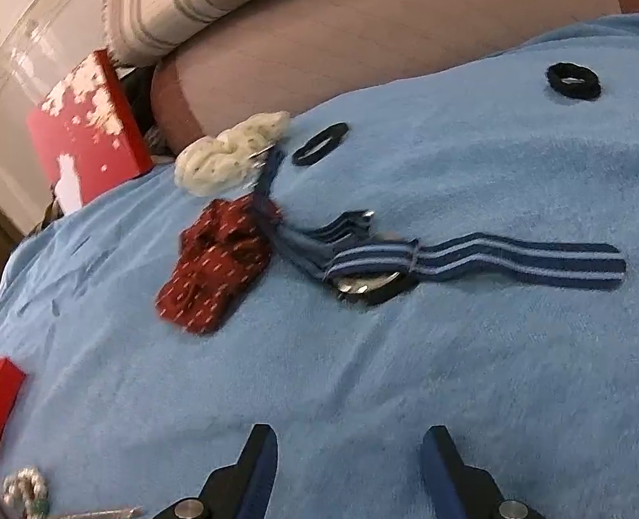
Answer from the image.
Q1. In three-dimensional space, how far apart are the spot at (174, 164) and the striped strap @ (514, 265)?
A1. About 53.2 cm

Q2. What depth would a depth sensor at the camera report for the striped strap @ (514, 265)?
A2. About 14.4 cm

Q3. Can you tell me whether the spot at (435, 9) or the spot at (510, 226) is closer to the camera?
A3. The spot at (510, 226)

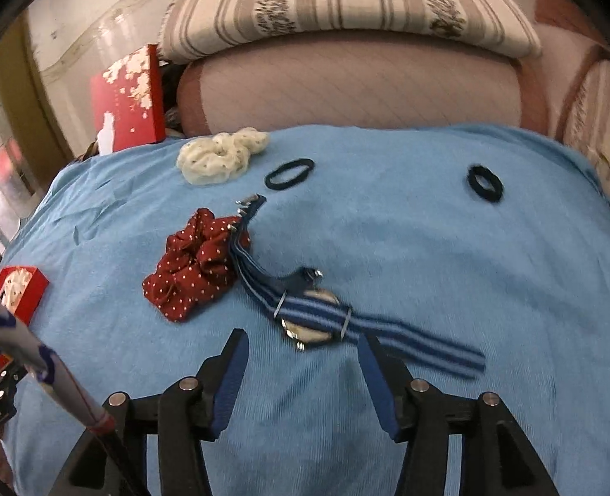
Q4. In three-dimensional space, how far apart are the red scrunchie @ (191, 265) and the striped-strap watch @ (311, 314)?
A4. About 8.3 cm

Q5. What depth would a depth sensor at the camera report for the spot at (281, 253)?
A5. About 18.7 cm

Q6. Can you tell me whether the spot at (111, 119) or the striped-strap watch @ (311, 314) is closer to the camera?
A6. The striped-strap watch @ (311, 314)

